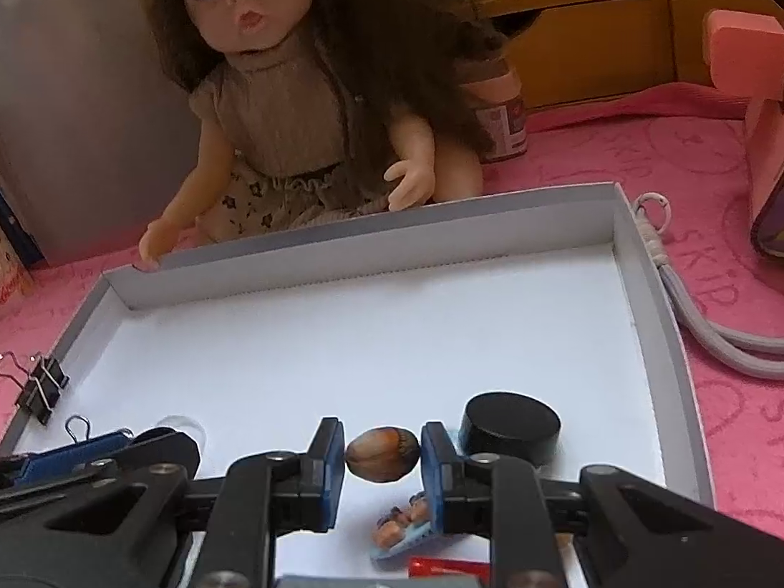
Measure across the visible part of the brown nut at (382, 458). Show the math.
Real size ≈ 1.5 cm
Edges: (382, 427), (382, 483)
Size in the image = 483 − 427 = 56 px
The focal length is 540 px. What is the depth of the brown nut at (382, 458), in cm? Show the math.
Depth = focal length × real size ÷ size in the image = 540 × 1.5 ÷ 56 = 14.5 cm
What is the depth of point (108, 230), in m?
0.43
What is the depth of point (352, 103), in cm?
27.3
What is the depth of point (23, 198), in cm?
41.2
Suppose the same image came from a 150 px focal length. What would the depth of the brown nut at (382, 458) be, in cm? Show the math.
Depth = focal length × real size ÷ size in the image = 150 × 1.5 ÷ 56 = 4.0 cm
